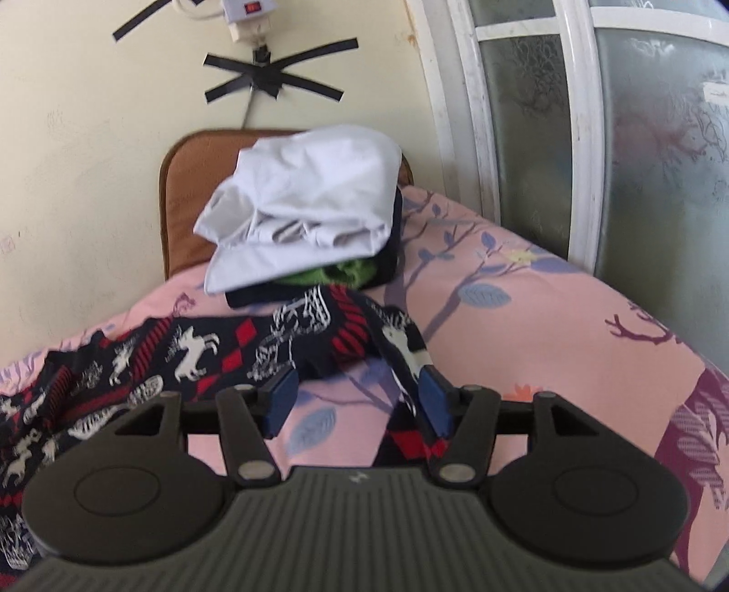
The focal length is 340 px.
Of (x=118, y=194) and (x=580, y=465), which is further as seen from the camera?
(x=118, y=194)

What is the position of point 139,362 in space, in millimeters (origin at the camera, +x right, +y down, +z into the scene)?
(-252, 62, 312)

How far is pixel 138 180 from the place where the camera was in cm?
38.2

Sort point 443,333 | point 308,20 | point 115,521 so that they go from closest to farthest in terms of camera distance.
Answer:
point 115,521 → point 443,333 → point 308,20

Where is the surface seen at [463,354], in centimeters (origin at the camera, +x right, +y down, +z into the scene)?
(7.1, 3.6, 24.5)

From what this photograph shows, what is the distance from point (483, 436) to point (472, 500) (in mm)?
23

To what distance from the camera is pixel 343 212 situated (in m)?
0.267

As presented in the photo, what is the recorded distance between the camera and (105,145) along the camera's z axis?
335 mm

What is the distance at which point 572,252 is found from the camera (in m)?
0.406

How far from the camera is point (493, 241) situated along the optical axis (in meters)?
0.352

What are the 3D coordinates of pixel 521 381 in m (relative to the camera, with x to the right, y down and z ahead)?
(0.106, 0.052, 0.213)

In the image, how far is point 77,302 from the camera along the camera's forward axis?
41.9cm

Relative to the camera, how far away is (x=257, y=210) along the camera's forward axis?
311 millimetres

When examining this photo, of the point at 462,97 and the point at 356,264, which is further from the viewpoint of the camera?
the point at 462,97

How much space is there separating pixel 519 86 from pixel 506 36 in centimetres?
7.7

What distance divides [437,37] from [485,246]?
340 mm

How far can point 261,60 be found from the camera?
35.8 centimetres

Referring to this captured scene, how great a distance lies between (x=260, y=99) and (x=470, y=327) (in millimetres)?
403

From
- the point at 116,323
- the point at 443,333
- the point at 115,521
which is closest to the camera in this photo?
the point at 115,521

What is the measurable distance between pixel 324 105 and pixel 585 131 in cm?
35.1

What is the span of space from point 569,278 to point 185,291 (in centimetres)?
47.5

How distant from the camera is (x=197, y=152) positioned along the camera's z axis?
0.390m

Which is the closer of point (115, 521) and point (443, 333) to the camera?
point (115, 521)
